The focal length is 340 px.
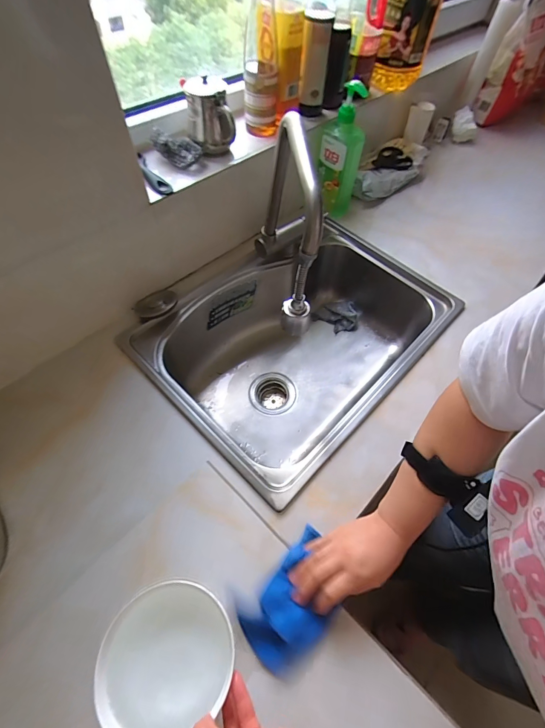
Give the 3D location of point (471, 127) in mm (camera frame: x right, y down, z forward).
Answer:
(643, -758, 1063)

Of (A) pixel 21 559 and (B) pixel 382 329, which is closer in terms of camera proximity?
(A) pixel 21 559

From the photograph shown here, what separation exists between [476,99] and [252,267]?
1.025 m

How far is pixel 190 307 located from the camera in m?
0.706

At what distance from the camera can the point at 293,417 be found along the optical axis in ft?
2.589

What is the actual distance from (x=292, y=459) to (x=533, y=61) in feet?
4.777

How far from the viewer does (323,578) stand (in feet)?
1.300

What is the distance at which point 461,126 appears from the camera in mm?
1055

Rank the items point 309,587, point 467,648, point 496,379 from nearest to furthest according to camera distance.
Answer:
point 496,379 → point 309,587 → point 467,648

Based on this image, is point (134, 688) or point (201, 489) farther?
point (201, 489)

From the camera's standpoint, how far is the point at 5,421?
56.6cm

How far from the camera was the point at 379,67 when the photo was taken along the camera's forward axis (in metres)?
0.799

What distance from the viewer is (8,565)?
1.494 feet

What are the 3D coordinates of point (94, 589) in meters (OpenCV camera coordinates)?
(-0.227, 0.289, 0.439)

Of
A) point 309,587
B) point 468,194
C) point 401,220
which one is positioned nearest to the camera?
point 309,587

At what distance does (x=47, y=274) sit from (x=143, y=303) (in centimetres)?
15.7

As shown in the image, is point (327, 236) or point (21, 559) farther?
point (327, 236)

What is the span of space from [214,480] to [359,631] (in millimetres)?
266

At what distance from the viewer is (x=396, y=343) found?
2.737ft

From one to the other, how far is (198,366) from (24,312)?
1.170ft

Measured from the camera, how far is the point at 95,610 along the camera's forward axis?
1.396ft

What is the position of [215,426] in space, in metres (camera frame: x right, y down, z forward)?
(-0.093, 0.104, 0.561)

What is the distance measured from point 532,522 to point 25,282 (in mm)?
743
